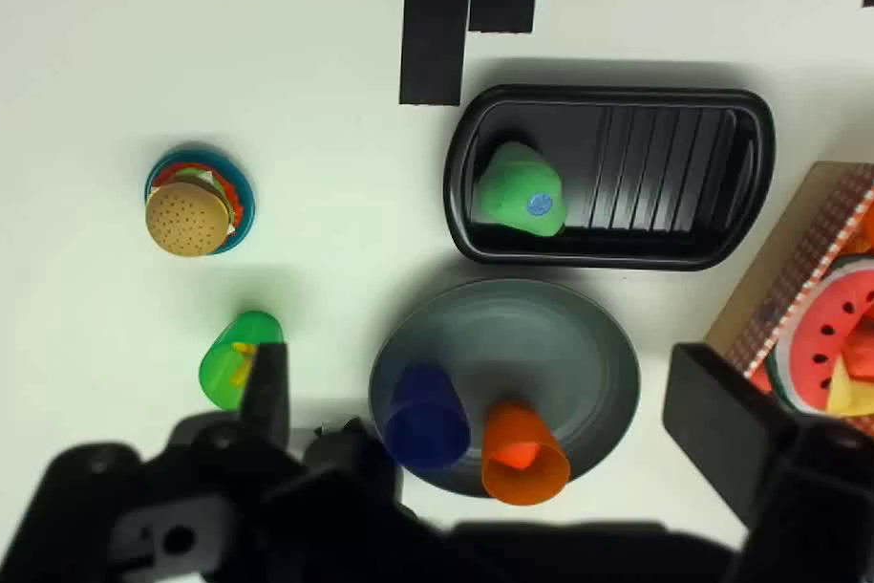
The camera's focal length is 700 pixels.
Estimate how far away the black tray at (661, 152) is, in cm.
55.3
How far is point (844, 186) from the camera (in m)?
0.530
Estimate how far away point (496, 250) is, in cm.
60.9
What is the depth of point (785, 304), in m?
0.542
